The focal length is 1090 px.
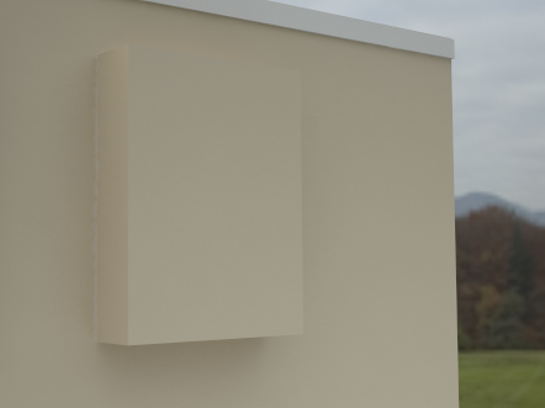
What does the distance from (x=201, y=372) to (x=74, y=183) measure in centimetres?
117

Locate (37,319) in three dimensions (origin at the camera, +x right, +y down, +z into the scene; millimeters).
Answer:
(-1049, 517, 4905)

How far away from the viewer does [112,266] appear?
5.00 m

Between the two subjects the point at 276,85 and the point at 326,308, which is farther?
the point at 326,308

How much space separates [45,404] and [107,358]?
38 centimetres

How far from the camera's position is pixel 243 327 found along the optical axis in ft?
17.4

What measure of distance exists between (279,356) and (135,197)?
1381 millimetres

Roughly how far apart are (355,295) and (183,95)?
1.74m

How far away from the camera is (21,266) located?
16.0ft

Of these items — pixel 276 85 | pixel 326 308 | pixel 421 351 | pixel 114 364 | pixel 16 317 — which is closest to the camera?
pixel 16 317

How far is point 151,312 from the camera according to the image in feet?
16.3

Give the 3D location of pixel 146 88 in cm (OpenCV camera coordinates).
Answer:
(-58, -53, 501)

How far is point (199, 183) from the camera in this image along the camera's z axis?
5.18 meters

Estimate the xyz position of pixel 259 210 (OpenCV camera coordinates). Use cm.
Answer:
(-6, 3, 541)

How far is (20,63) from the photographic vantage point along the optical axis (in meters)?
4.91

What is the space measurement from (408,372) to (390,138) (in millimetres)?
1391

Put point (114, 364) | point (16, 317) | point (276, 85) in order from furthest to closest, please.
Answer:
point (276, 85) > point (114, 364) > point (16, 317)

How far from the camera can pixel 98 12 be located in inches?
204

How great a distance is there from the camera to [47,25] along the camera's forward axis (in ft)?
16.4

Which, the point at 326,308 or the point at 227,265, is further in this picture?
the point at 326,308

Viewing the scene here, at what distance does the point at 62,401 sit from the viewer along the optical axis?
4.97 m

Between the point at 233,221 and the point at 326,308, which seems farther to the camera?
the point at 326,308

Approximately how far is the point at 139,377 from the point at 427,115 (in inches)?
101
